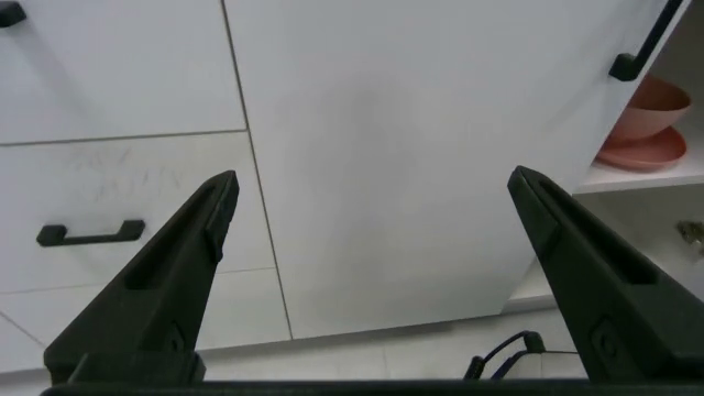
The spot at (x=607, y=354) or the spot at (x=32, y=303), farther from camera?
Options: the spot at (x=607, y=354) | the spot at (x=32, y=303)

the spot at (x=32, y=303)

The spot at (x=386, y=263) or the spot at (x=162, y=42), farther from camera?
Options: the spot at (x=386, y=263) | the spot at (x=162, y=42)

the spot at (x=386, y=263)

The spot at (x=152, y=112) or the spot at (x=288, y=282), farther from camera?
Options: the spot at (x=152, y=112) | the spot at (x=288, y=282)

the spot at (x=288, y=282)

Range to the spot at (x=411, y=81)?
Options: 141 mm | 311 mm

311 mm

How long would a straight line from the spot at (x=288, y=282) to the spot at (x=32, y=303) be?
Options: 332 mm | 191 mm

332 mm

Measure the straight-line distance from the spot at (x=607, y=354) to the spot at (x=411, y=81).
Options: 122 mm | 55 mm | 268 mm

268 mm

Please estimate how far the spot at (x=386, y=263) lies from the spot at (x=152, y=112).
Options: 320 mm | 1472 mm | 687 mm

320 mm

